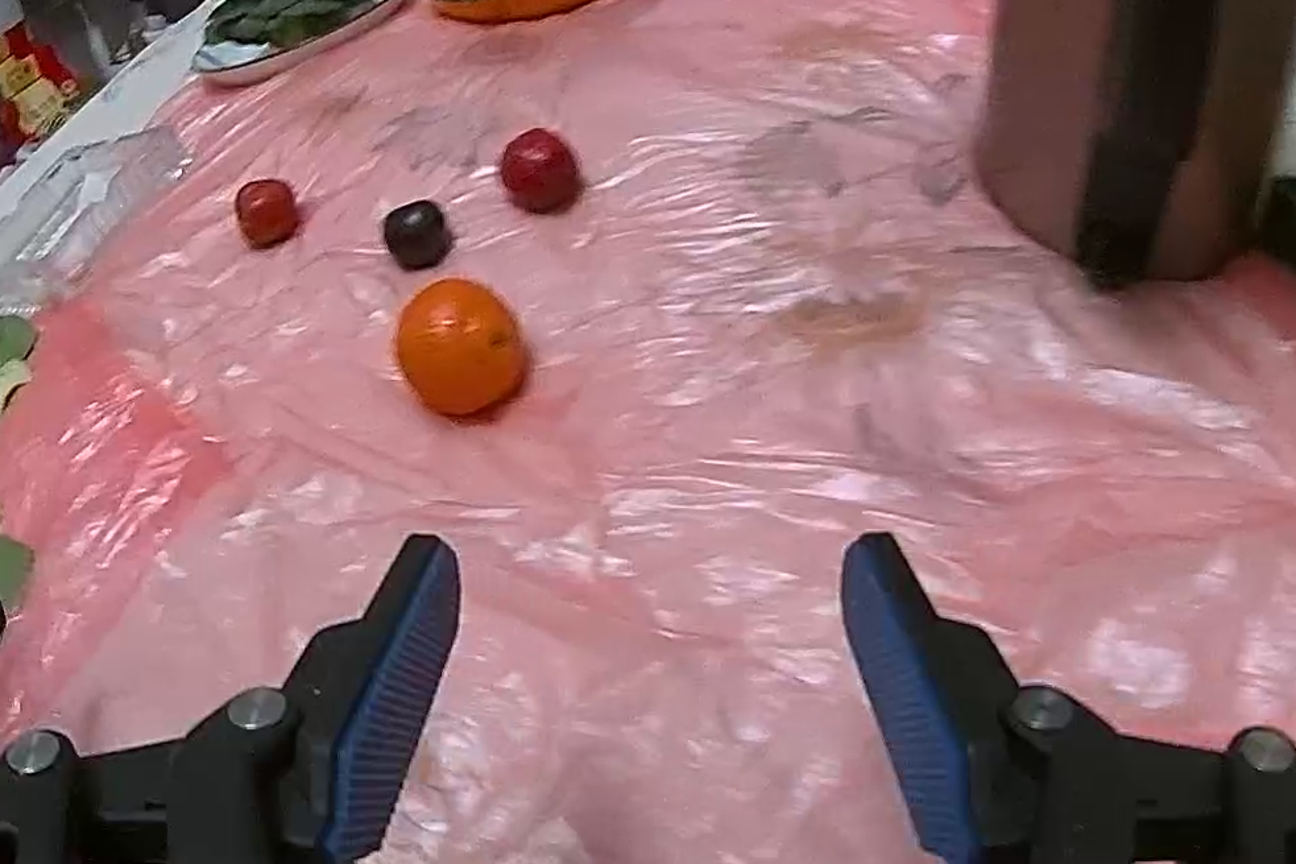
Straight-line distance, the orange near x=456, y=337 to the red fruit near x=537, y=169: 104 mm.
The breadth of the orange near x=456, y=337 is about 41 mm.
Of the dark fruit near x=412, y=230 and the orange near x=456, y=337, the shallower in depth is the orange.
